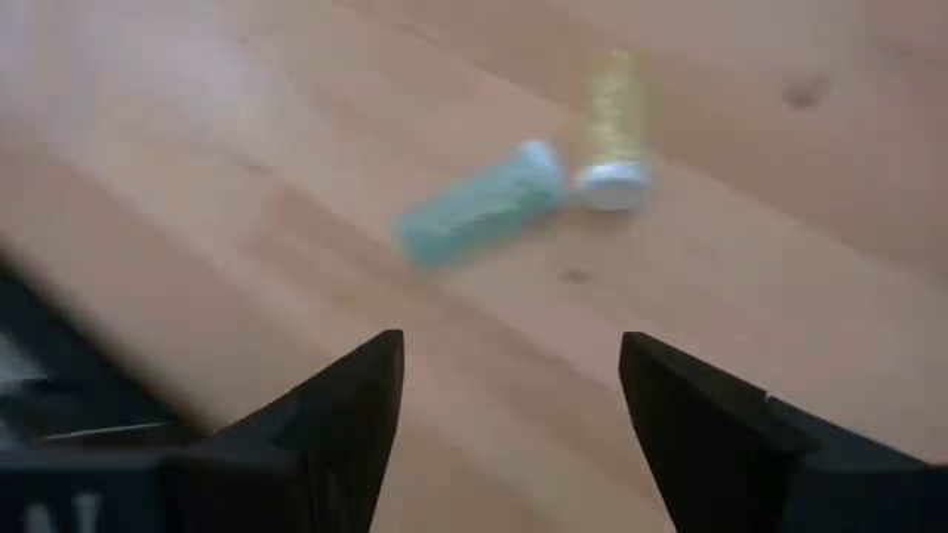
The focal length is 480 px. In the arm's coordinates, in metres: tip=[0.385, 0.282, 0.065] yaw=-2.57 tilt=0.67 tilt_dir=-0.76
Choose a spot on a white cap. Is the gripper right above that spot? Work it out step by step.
White cap: at (611, 182)
Spot straight below the gripper: (539, 373)
Gap right in the picture ~ 0.030 m
Gap up in the picture ~ 0.067 m
Picture right, in the arm's axes = (cos(yaw), sin(yaw)) = (cos(-2.57), sin(-2.57)) = (-0.841, -0.541)
Picture up, in the arm's axes = (-sin(yaw), cos(yaw)) = (0.541, -0.841)
Move = gap right * picture right + gap up * picture up = 0.030 * (-0.841, -0.541) + 0.067 * (0.541, -0.841) = (0.011, -0.073) m
Goal = tip + move = (0.385, 0.282) + (0.011, -0.073) = (0.396, 0.209) m
Distance to move = sqrt(0.011**2 + (-0.073)**2) = 0.074 m
Lined up (within 0.02 m)? 0.074 >= 0.02, so no
